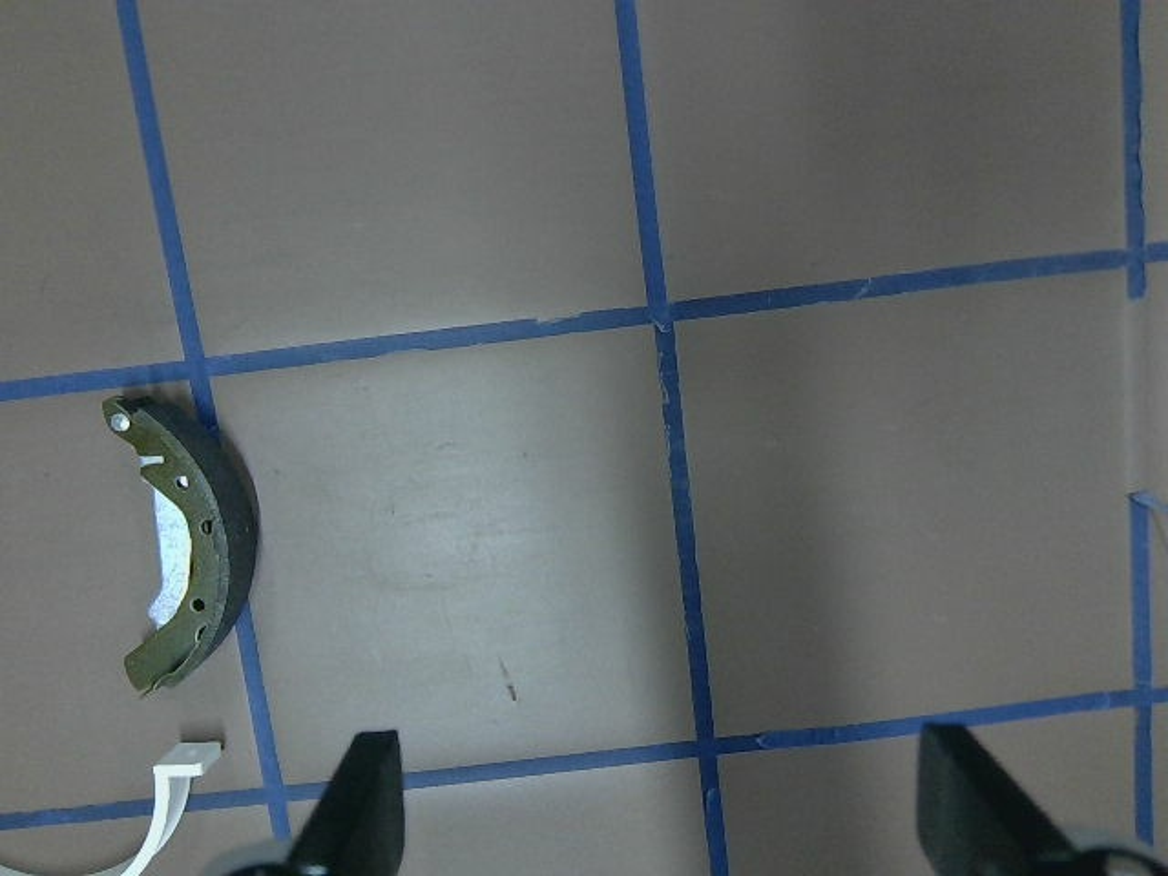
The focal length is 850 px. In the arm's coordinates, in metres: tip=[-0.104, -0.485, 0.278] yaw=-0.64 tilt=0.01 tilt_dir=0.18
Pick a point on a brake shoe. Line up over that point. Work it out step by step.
Brake shoe: at (201, 548)
Spot straight below the gripper: (614, 491)
Error right in the picture ≈ -0.212 m
Error up in the picture ≈ -0.021 m
Picture right, in the arm's axes = (cos(yaw), sin(yaw)) = (cos(-0.64), sin(-0.64)) = (0.802, -0.597)
Picture up, in the arm's axes = (-sin(yaw), cos(yaw)) = (0.597, 0.802)
Move = error right × picture right + error up × picture up = -0.212 × (0.802, -0.597) + (-0.021) × (0.597, 0.802) = (-0.183, 0.110) m
Target = tip + move = (-0.104, -0.485) + (-0.183, 0.110) = (-0.287, -0.375) m
Distance to move = √((-0.183)² + 0.110²) = 0.214 m
Lined up before the move (within 0.02 m)? 0.214 ≥ 0.02, so no
